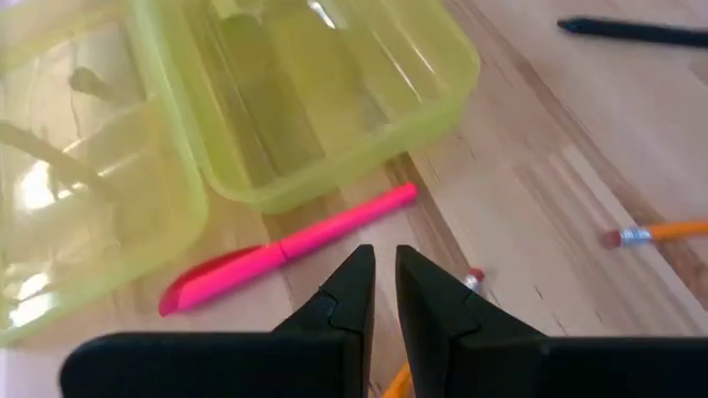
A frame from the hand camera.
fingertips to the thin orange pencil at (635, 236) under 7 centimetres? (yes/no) no
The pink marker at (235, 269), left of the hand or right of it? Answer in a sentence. With the gripper as reference, the pink marker at (235, 269) sits to the left.
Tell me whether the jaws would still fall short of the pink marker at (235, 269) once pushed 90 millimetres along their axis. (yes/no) no
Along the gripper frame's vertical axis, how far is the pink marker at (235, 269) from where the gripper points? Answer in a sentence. The gripper's vertical error to the pink marker at (235, 269), expressed in its own frame, is 3.4 centimetres down.
